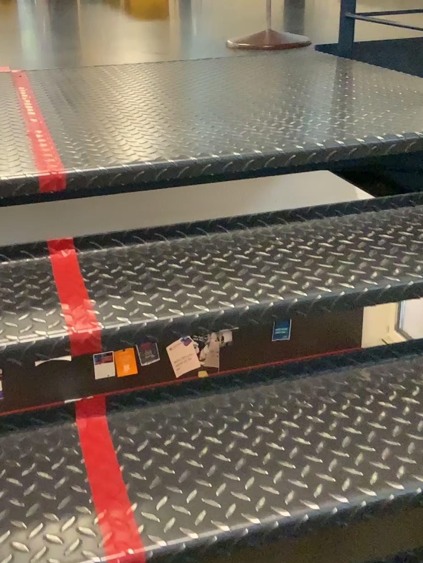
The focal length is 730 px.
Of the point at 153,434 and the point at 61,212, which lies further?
the point at 61,212

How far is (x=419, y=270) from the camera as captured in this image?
4.35 ft

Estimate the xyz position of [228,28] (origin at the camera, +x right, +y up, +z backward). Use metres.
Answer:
(0.07, 1.10, -3.08)

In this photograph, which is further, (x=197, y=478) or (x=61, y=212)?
(x=61, y=212)

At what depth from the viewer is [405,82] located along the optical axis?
1.98 metres

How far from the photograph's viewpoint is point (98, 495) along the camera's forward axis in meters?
1.05

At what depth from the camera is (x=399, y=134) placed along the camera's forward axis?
154 cm

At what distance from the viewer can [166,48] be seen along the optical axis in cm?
271

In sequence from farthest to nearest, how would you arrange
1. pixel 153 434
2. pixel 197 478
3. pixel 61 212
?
pixel 61 212 → pixel 153 434 → pixel 197 478

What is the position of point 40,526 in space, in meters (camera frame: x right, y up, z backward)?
(-0.23, -0.33, -1.00)

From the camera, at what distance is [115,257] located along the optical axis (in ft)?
4.52

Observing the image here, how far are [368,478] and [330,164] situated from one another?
2.37 ft

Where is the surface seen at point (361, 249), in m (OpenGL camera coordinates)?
(0.29, 0.06, -1.39)

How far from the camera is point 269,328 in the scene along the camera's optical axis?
4.09 feet

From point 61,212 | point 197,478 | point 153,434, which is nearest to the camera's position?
point 197,478

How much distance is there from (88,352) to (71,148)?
20.8 inches

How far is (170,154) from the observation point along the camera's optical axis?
4.68 feet

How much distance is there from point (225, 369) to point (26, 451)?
36 cm

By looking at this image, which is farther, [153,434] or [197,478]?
[153,434]

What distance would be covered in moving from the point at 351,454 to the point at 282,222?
0.57 meters

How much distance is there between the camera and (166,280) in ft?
4.23

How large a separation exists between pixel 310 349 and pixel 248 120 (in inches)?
24.1

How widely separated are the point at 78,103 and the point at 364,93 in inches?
29.7
